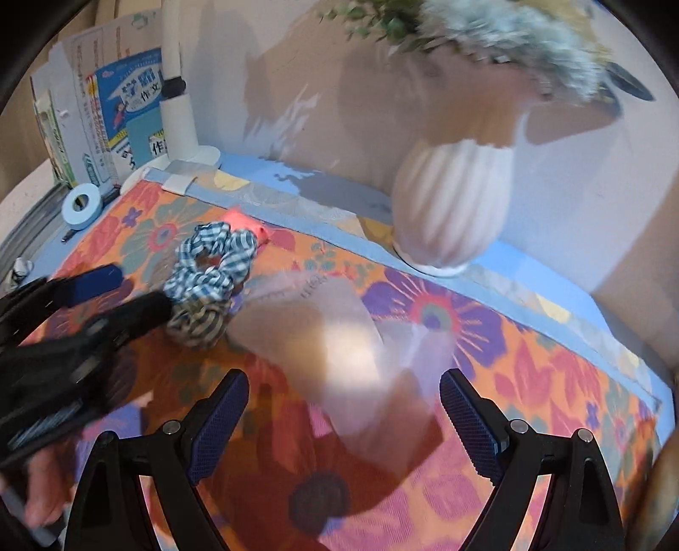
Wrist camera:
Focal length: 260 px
- pixel of the white vase: 450,204
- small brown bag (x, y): small brown bag not found
- distance camera to the spot at pixel 472,244 (cm): 16.4
